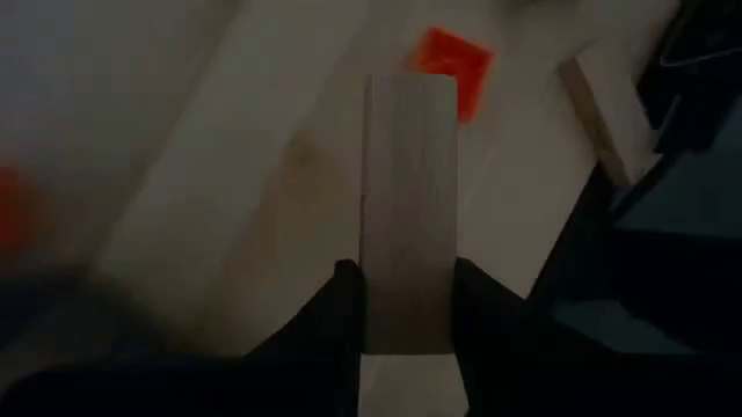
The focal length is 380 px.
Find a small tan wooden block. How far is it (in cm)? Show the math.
Position in the image: (408, 187)
Endpoints: (406, 354), (409, 75)
Span in pixels = sqrt((409 - 406)**2 + (354 - 75)**2) = 279 px
True span ~ 7.4 cm
Depth = focal length * true span / span in pixels = 380 * 7.4 / 279 = 10.1 cm
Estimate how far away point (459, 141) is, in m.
0.190
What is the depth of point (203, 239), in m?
0.167
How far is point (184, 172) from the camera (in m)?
0.163
